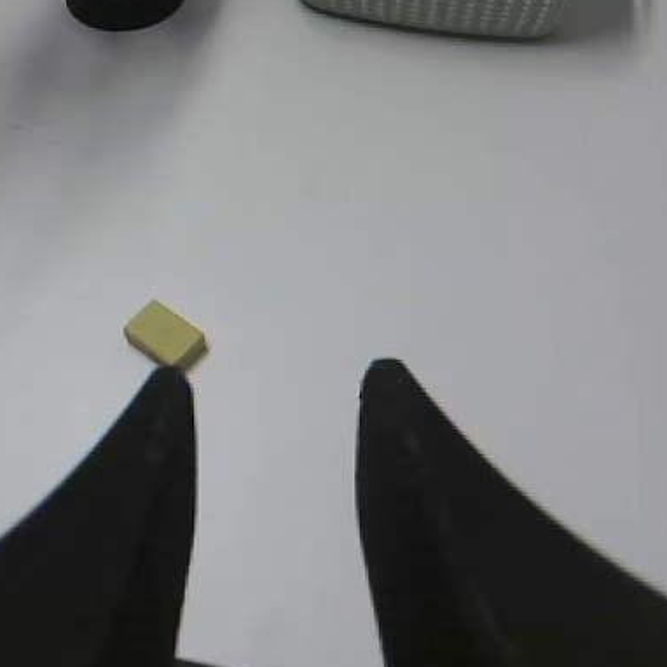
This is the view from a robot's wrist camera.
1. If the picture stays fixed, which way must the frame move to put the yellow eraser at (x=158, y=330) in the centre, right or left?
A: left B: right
A
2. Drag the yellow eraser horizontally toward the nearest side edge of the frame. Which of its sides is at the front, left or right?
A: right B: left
B
